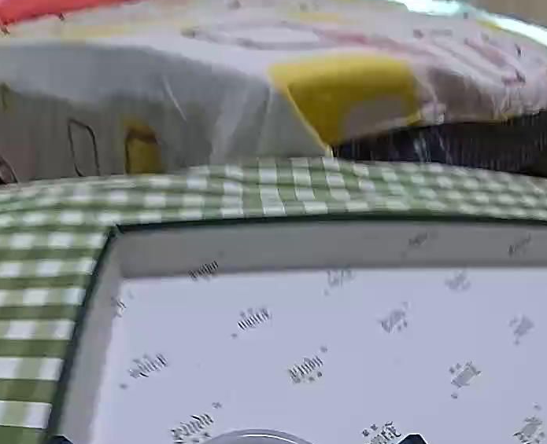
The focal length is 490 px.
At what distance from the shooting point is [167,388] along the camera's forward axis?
202mm

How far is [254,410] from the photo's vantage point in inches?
7.58

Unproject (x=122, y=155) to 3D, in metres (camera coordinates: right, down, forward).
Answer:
(-0.208, -0.099, 0.658)

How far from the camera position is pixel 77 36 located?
76.2 centimetres

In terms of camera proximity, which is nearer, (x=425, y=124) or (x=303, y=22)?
(x=425, y=124)

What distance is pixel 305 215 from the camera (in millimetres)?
271

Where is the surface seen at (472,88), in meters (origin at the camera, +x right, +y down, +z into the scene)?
(0.310, -0.221, 0.702)

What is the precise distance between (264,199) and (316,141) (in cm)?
10.8

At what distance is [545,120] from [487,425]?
1.080 metres

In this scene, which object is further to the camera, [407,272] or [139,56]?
[139,56]

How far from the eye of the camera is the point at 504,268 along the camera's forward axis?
11.50 inches

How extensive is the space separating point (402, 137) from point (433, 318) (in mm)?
374

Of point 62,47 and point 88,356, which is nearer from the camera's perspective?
point 88,356

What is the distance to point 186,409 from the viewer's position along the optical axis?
19.2 centimetres

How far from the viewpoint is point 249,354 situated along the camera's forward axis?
222mm

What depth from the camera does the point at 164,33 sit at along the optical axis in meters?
0.683

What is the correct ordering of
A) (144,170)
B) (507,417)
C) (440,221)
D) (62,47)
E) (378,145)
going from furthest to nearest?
1. (62,47)
2. (144,170)
3. (378,145)
4. (440,221)
5. (507,417)

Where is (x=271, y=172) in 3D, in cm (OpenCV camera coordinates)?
(-0.2, -4.4, 42.5)

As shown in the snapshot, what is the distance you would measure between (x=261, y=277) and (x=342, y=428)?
10.9 cm

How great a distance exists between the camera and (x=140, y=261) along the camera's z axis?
269mm

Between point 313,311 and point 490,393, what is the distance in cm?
10.0

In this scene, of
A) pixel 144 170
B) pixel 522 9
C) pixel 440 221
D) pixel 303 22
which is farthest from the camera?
pixel 522 9

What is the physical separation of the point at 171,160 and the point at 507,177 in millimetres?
387
